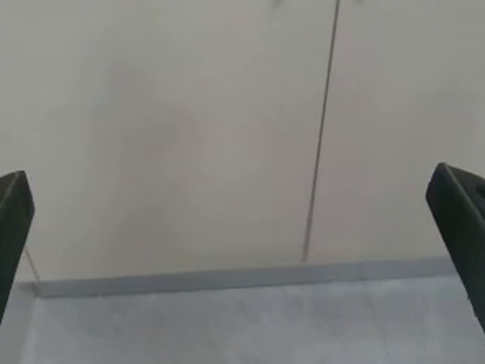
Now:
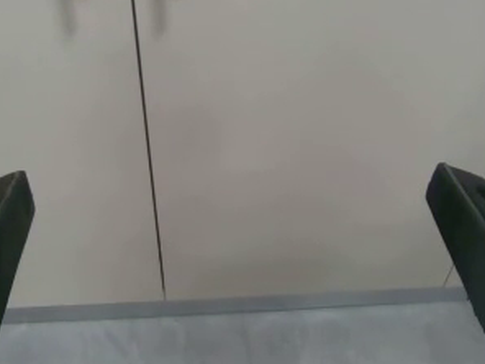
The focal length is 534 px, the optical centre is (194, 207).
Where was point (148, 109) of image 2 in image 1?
[332, 73]
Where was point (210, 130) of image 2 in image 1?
[383, 93]
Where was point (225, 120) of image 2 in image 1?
[398, 83]
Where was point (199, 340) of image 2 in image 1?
[324, 304]
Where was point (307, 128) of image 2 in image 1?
[470, 90]
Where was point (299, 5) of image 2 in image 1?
out of view
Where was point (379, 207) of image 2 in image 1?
out of view
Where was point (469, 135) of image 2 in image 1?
out of view
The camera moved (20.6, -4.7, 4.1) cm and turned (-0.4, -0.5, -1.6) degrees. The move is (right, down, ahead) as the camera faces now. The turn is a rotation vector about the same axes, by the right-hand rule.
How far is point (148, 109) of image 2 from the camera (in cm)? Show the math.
Match in image 1: (332, 73)
Lens distortion: small
Without the rotation = (332, 73) rotated by (0.4, 0.5, 1.6) degrees = (341, 73)
Disparity in x = 341 − 148 = 193 px
Pixels from centre = 341 − 194 = 147 px
Depth = (focal length × move right − pixels from centre × move ahead) ÷ disparity = (534 × 20.6 − 147 × 4.1) ÷ 193 = (11000.4 − 602.7) ÷ 193 = 10397.7 ÷ 193 = 53.9 cm
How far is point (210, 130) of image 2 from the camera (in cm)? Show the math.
Match in image 1: (383, 93)
Lens distortion: small
Without the rotation = (383, 93) rotated by (0.4, 0.5, 1.6) degrees = (392, 94)
Disparity in x = 392 − 210 = 182 px
Pixels from centre = 392 − 194 = 198 px
Depth = (focal length × move right − pixels from centre × move ahead) ÷ disparity = (534 × 20.6 − 198 × 4.1) ÷ 182 = (11000.4 − 811.8) ÷ 182 = 10188.6 ÷ 182 = 56.0 cm
